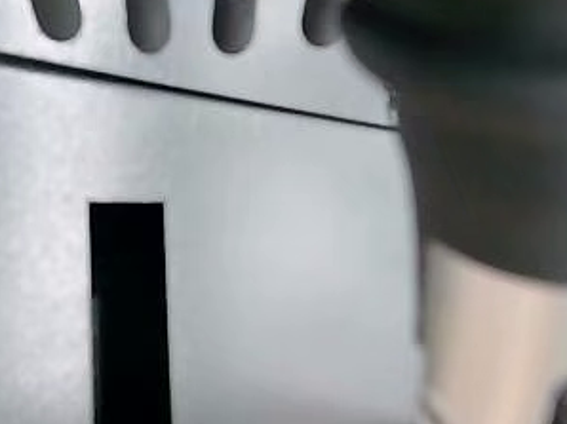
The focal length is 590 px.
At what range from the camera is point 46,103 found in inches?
8.12

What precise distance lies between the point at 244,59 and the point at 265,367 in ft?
0.486

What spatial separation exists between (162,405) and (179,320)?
34mm

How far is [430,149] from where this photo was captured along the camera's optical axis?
0.225ft

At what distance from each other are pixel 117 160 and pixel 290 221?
106 mm

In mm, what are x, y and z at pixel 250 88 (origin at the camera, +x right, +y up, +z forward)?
(-17, 60, 291)

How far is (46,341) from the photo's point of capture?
195 millimetres

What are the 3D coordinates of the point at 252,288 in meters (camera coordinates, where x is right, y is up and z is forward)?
(-0.015, -0.036, 0.277)

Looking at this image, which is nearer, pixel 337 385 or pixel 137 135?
pixel 137 135

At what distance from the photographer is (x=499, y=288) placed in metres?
0.073

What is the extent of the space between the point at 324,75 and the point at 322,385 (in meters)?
0.169

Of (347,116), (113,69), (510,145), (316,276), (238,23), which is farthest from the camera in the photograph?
(347,116)

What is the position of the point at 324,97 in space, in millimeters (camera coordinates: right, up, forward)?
(22, 64, 338)

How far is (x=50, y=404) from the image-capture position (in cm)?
19.3

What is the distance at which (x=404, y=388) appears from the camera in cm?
36.8

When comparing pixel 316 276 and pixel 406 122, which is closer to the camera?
pixel 406 122

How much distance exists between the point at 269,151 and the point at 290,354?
0.101 m

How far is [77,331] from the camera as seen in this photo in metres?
0.203

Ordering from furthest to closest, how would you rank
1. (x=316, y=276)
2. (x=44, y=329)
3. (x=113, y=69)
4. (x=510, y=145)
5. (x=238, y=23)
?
(x=316, y=276) > (x=113, y=69) > (x=44, y=329) > (x=238, y=23) > (x=510, y=145)

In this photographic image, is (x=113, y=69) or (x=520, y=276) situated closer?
(x=520, y=276)

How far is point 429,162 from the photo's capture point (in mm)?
70

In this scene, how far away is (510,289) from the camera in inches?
2.85

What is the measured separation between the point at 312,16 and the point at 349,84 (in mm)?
197
